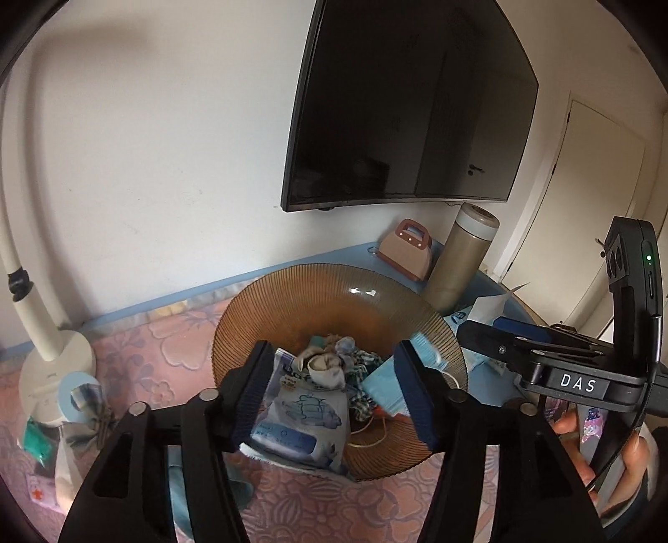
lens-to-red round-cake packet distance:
Red round-cake packet not visible
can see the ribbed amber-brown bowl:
Yes
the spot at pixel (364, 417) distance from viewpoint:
237 mm
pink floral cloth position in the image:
(175, 334)
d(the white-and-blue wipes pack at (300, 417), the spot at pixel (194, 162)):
307 mm
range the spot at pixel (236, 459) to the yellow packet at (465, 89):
Not found
